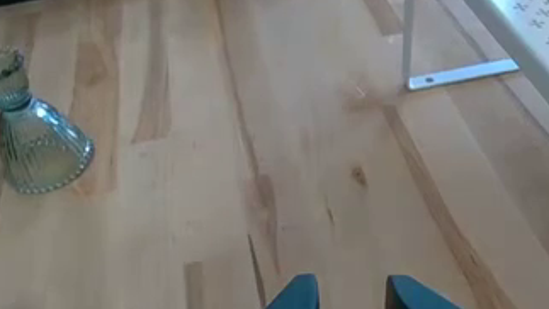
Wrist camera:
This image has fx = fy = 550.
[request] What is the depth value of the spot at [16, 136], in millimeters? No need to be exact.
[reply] About 413 mm
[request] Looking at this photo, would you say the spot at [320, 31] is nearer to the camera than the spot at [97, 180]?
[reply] No
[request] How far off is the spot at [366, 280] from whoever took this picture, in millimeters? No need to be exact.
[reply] About 328 mm
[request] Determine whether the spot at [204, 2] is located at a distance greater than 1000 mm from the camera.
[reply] No
